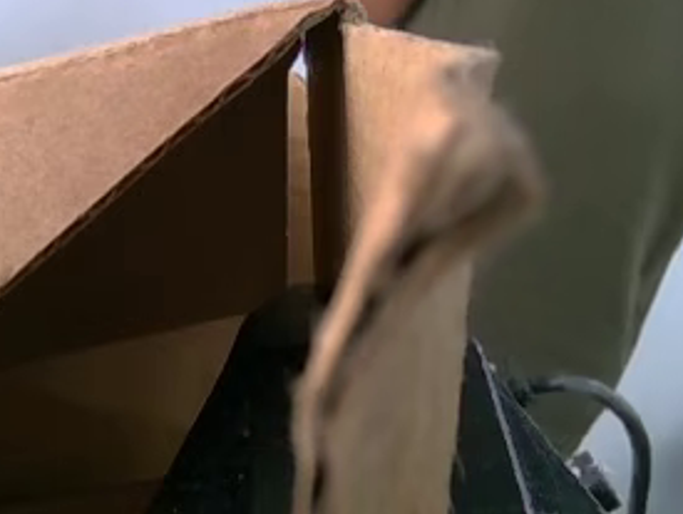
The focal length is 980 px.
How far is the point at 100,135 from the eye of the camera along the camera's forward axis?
2.54 inches

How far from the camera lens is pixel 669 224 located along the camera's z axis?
95.4cm

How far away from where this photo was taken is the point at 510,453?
0.240ft

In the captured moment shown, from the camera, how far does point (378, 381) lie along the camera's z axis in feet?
0.200
